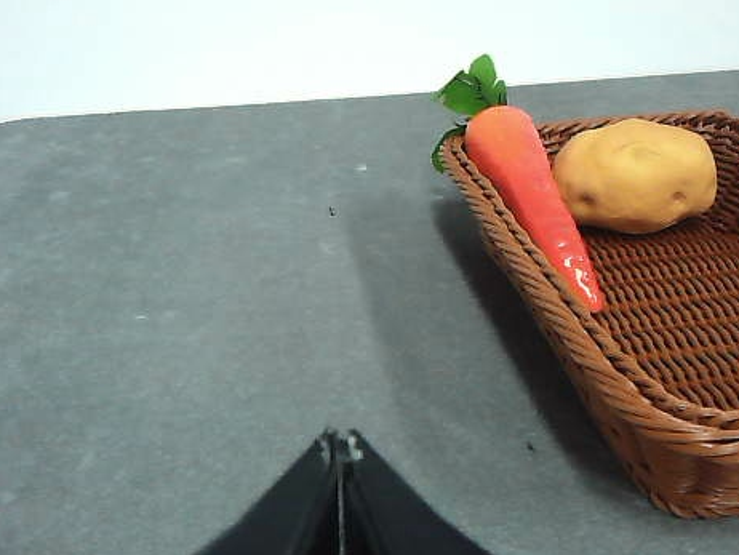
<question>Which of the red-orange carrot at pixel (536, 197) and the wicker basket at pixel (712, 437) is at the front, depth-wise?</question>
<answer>The wicker basket.</answer>
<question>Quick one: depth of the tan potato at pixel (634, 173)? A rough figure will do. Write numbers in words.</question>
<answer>Four hundred four millimetres.</answer>
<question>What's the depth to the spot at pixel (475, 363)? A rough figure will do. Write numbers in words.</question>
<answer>Three hundred forty-six millimetres.</answer>
